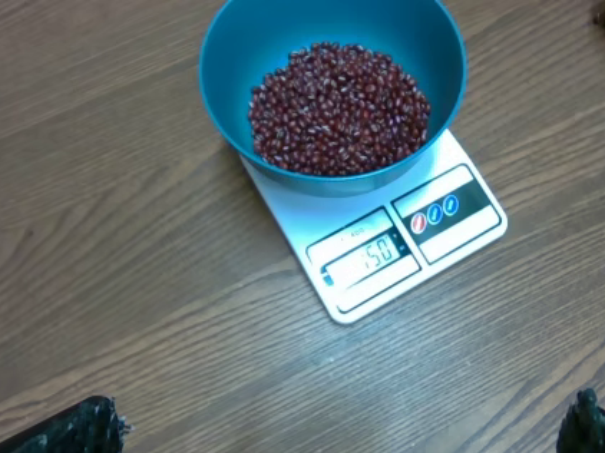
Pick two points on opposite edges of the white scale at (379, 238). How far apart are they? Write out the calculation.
Actual span ≈ 15.2 cm
Opposite edges: (292, 246), (462, 149)
Span in the image = √((462 - 292)² + (246 - 149)²) = 196 px
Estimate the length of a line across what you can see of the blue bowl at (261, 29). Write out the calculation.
Actual span ≈ 15.9 cm
Opposite edges: (204, 98), (460, 98)
Span in the image = 460 - 204 = 256 px
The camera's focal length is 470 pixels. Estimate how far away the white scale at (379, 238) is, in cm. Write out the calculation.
Depth = focal length · actual span / span in the image = 470 · 15.2 / 196 = 36.4 cm
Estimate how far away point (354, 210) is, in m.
0.35
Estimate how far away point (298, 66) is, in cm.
35.1
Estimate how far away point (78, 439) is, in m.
0.08
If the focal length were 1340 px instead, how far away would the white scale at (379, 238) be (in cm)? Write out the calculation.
Depth = focal length · actual span / span in the image = 1340 · 15.2 / 196 = 103.9 cm
